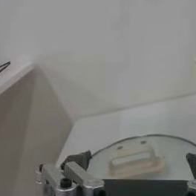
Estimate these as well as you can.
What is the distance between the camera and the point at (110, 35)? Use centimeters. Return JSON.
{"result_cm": 66}
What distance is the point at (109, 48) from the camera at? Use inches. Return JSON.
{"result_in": 27}
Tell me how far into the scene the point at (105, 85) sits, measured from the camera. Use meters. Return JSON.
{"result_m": 0.72}
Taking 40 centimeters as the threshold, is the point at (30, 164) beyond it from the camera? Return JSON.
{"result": true}
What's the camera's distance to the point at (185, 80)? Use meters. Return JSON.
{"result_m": 0.68}
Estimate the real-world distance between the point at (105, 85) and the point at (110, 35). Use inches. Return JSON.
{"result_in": 6}
